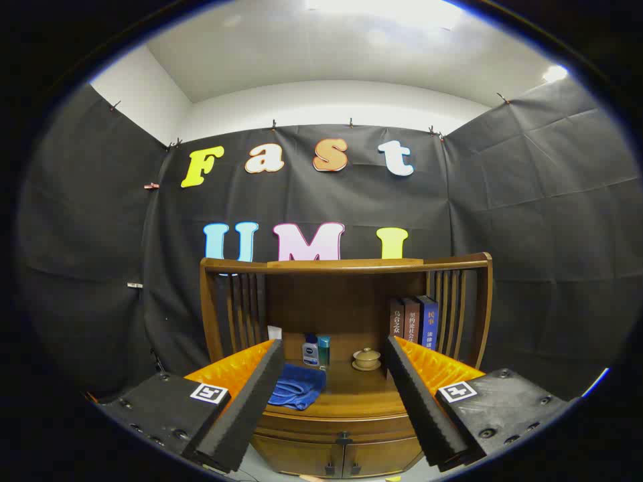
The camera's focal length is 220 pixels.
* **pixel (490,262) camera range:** 337 millimetres
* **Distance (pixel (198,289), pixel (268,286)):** 585 millimetres
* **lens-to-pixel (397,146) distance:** 1234 millimetres
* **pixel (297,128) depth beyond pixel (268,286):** 577 millimetres
